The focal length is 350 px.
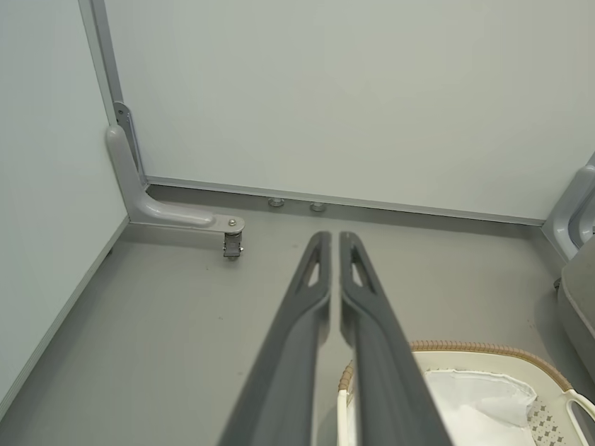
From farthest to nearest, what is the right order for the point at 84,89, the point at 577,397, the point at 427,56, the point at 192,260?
the point at 192,260 → the point at 427,56 → the point at 84,89 → the point at 577,397

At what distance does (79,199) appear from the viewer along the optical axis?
540 mm

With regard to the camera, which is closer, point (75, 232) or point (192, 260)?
point (75, 232)

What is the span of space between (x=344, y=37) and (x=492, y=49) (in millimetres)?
268

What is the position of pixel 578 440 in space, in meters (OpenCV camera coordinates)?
(0.343, 0.266, 0.355)

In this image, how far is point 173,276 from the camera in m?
0.704

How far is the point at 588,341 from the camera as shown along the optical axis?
1.658 feet

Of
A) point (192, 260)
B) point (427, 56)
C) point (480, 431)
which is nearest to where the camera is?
point (480, 431)

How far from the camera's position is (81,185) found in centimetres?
54.1

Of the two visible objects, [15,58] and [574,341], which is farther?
[574,341]

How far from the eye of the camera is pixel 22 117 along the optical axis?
412 mm

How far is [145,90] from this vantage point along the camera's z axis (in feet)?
2.291

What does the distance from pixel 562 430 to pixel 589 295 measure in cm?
25.0

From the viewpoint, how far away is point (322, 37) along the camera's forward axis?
615 millimetres

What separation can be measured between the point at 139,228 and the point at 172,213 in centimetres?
14.5

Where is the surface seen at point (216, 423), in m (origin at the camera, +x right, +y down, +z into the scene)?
(-0.119, 0.295, 0.487)

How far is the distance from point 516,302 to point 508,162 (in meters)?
0.313

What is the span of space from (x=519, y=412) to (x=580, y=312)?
22.6 cm

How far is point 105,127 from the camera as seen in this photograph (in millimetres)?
599

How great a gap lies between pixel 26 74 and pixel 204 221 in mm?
366

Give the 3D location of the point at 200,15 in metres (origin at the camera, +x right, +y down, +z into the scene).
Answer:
(-0.164, -0.356, 0.613)

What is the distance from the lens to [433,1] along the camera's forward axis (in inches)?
22.24
